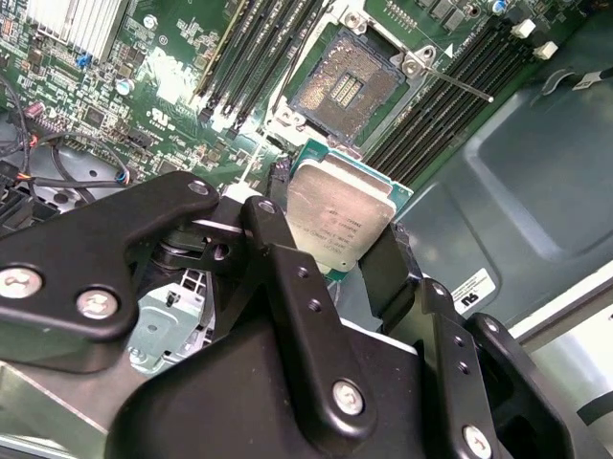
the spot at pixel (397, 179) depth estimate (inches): 11.1
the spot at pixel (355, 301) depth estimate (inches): 11.5
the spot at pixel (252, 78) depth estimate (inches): 9.5
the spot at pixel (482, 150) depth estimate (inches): 10.0
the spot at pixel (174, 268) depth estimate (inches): 4.2
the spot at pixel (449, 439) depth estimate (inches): 2.6
